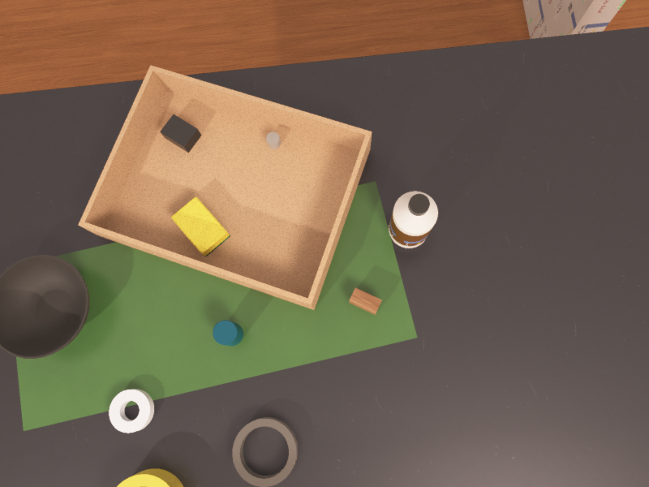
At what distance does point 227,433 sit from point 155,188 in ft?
1.432

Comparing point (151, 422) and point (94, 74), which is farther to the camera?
point (94, 74)

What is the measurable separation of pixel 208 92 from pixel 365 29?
1.254 m

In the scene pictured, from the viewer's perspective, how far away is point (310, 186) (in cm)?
95.2

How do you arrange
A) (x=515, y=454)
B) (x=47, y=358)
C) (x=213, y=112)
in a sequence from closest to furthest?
1. (x=515, y=454)
2. (x=47, y=358)
3. (x=213, y=112)

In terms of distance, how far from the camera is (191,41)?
204.3 centimetres

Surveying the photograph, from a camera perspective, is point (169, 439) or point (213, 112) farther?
point (213, 112)

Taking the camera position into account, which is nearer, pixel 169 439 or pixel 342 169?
pixel 169 439

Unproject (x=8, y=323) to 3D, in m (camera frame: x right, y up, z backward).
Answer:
(-0.520, -0.132, -0.896)

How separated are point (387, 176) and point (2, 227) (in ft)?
2.251

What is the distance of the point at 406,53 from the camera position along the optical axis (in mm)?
1005

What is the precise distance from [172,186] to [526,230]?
2.030 ft

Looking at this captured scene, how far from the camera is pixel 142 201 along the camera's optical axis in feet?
3.148

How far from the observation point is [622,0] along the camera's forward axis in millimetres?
1518

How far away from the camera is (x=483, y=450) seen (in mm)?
847

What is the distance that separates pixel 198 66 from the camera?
201.9 centimetres

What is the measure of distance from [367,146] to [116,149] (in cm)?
41.8

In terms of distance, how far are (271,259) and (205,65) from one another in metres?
1.338

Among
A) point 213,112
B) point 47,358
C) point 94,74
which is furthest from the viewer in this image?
point 94,74

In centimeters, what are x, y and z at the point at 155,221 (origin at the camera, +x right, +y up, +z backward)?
(-29.5, 3.9, -95.0)

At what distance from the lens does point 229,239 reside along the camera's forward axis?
0.937m

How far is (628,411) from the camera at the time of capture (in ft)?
2.791

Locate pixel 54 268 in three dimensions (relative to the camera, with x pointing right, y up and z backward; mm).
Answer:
(-453, -42, -914)
